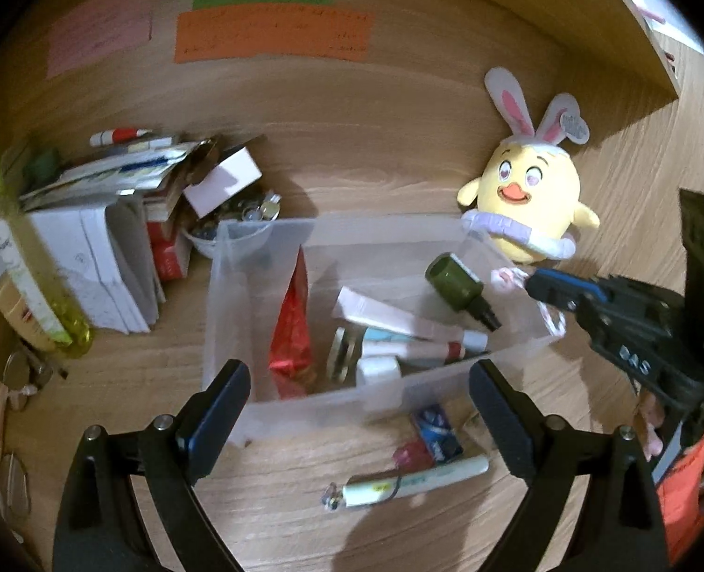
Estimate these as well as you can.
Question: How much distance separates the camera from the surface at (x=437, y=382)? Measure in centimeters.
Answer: Estimated at 17.1 cm.

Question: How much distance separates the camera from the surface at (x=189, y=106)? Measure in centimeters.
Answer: Estimated at 22.3 cm.

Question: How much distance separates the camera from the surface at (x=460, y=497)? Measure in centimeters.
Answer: Estimated at 15.8 cm.

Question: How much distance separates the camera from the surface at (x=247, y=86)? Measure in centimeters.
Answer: Estimated at 23.3 cm.

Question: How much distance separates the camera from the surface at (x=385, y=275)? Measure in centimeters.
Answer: Estimated at 31.1 cm.

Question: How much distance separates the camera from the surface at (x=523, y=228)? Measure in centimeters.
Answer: Estimated at 29.3 cm.

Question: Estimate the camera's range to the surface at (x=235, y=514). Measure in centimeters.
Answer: 13.3 cm.

